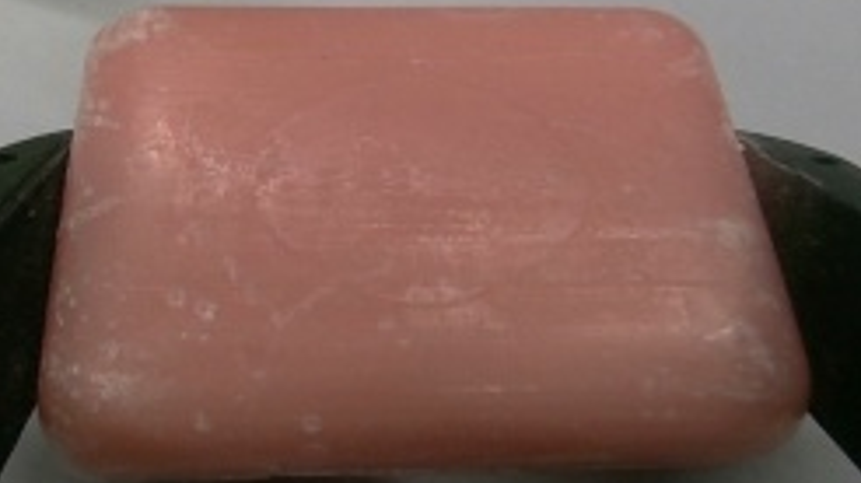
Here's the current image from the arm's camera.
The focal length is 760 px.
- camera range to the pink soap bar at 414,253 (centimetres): 6.7
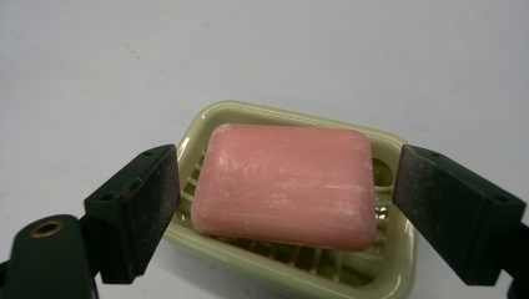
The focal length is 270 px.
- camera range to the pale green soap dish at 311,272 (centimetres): 11.1
